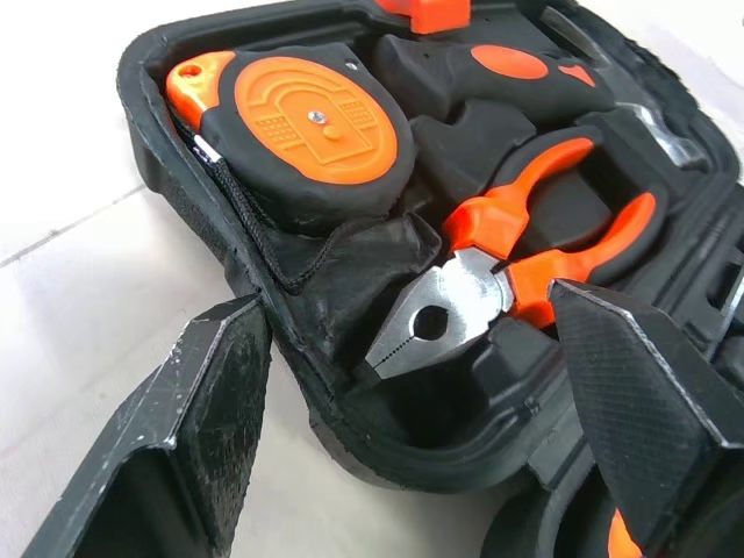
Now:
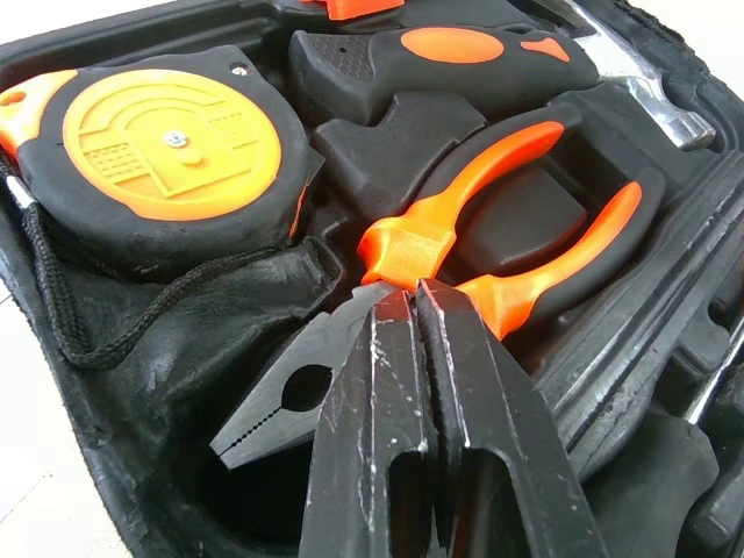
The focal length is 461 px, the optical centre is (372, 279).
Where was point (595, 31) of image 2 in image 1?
[608, 65]
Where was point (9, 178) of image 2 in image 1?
[197, 137]
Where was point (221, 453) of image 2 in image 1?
[375, 366]
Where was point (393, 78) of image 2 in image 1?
[466, 85]
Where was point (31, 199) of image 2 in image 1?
[219, 155]
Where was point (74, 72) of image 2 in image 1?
[233, 54]
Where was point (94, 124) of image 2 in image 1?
[257, 99]
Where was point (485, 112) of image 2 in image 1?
[534, 122]
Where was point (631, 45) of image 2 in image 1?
[636, 79]
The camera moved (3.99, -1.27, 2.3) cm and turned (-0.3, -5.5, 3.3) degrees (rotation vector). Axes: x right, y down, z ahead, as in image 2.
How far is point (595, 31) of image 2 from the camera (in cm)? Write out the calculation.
Same point in image 1: (608, 65)
Lens distortion: small
Without the rotation = (608, 65) rotated by (0.3, 5.5, -3.3) degrees = (654, 35)
Parallax in x = 654 - 595 = 59 px
Pixels from centre = 654 - 372 = 282 px
Depth = (focal length * move right - pixels from centre * move ahead) / parallax = (461 * 3.99 - 282 * 2.3) / 59 = (1839.39 - 648.6) / 59 = 1190.79 / 59 = 20.2 cm
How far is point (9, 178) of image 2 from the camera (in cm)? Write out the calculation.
Same point in image 1: (197, 137)
Lens distortion: small
Without the rotation = (197, 137) rotated by (0.3, 5.5, -3.3) degrees = (238, 148)
Parallax in x = 238 - 9 = 229 px
Pixels from centre = 238 - 372 = -134 px
Depth = (focal length * move right - pixels from centre * move ahead) / parallax = (461 * 3.99 - (-134) * 2.3) / 229 = (1839.39 - (-308.2)) / 229 = 2147.59 / 229 = 9.4 cm
